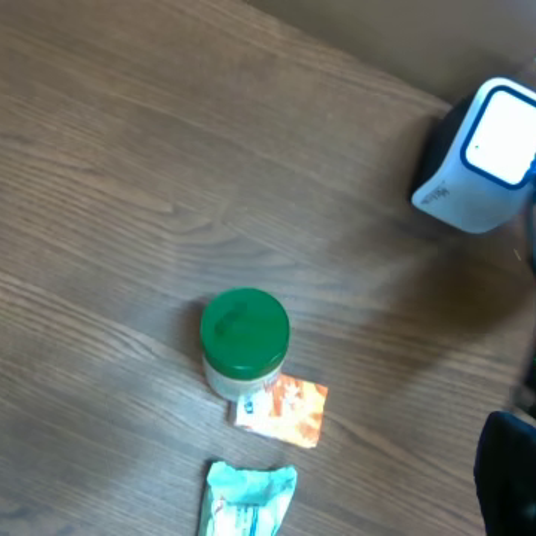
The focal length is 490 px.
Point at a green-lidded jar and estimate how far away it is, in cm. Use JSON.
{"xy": [244, 325], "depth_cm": 35.4}
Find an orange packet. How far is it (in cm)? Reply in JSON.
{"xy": [277, 411], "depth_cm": 40.5}
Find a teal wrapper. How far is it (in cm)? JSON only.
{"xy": [247, 498], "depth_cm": 38.7}
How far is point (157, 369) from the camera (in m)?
0.422
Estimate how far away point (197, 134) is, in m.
0.482
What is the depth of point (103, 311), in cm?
42.6
